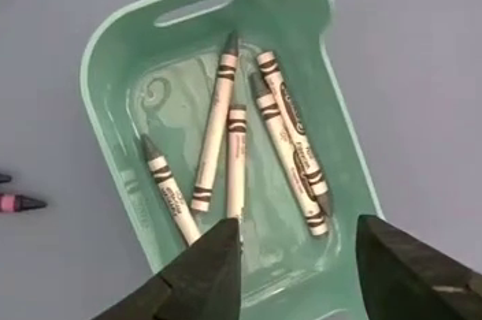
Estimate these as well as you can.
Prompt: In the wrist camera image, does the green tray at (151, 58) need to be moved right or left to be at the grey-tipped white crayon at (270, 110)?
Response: right

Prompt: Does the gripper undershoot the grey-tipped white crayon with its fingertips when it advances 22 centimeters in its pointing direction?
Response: No.

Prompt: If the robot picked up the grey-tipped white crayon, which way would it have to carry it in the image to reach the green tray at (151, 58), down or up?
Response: up

